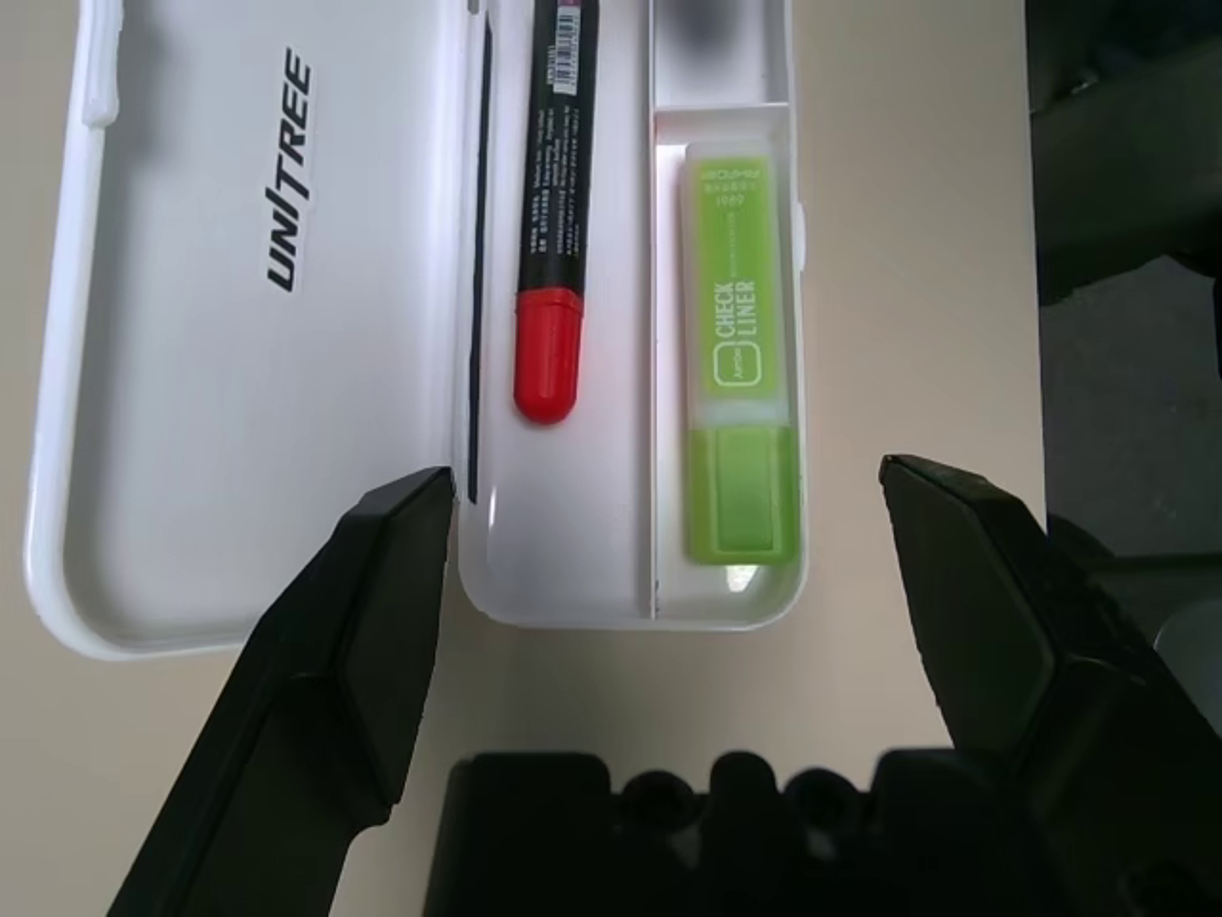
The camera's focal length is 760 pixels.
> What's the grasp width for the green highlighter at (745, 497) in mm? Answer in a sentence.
Measured across, the green highlighter at (745, 497) comes to 24 mm.
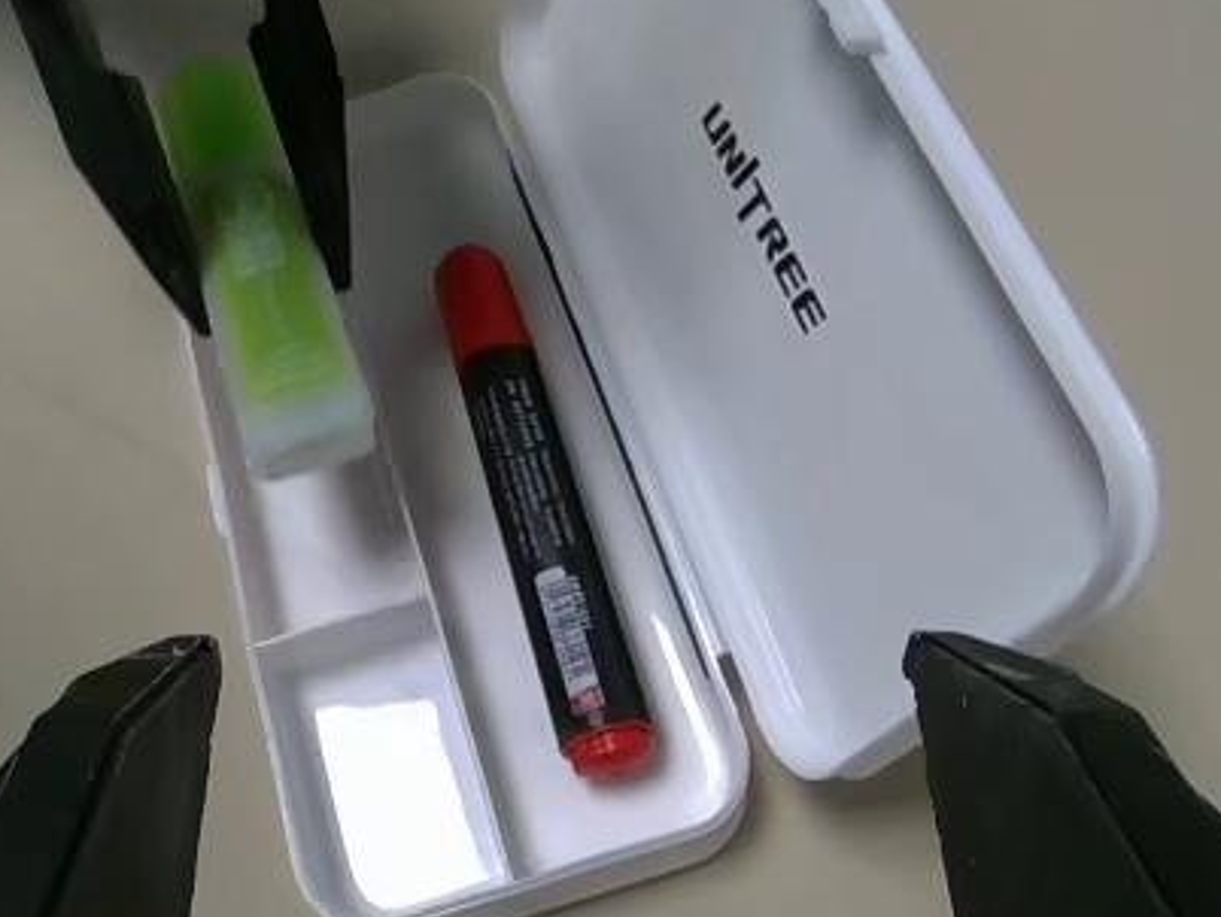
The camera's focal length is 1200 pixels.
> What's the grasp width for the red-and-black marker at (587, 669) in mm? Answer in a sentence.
Measured across, the red-and-black marker at (587, 669) comes to 16 mm.
